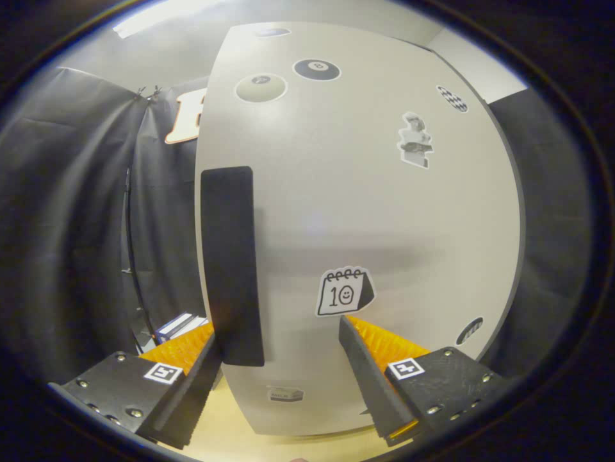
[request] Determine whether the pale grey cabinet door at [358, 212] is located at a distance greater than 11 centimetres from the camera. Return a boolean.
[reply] true
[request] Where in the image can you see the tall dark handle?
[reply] [231, 266]
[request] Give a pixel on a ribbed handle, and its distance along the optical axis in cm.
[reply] This image doesn't seem to have a ribbed handle in it.
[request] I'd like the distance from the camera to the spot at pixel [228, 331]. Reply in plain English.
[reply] The camera is 11.3 centimetres from the spot at pixel [228, 331].
